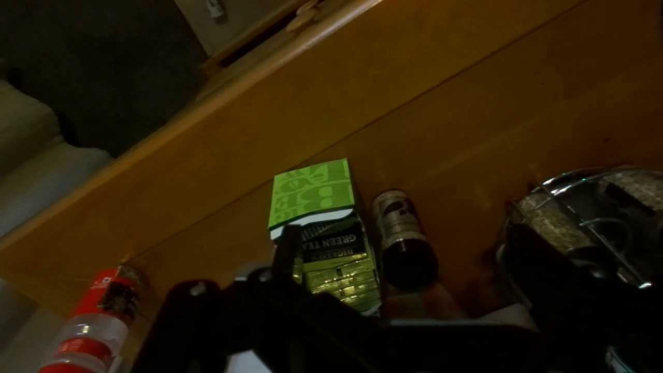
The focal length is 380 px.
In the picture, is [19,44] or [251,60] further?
[19,44]

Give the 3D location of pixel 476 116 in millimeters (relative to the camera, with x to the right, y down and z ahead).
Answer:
(124, -62, 329)

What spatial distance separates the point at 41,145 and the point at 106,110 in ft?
0.703

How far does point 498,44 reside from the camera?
0.980 feet

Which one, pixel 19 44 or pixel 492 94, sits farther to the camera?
pixel 19 44

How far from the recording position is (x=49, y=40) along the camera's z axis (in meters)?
1.139

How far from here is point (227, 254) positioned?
396 millimetres

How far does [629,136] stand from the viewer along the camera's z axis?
0.345 metres

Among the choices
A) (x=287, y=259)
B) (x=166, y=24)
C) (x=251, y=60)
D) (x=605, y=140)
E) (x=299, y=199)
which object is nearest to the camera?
(x=287, y=259)

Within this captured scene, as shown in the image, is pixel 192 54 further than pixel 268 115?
Yes

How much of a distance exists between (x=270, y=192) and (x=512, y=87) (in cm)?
23.1

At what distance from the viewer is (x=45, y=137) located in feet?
3.820

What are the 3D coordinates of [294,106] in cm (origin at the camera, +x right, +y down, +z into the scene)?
(-3.2, -6.9, 31.8)

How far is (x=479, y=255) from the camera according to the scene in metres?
0.416

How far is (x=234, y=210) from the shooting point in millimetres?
368

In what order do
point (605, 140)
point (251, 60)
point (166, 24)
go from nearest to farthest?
point (605, 140) → point (251, 60) → point (166, 24)

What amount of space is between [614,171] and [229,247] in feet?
1.207

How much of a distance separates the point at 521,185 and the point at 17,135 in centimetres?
127.8

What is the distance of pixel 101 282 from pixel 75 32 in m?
1.079

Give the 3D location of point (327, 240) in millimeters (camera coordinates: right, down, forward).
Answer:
(-6, 46, 342)

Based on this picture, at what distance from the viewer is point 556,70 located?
0.311 meters

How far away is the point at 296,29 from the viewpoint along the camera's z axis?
67.2 cm

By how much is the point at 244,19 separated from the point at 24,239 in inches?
37.09
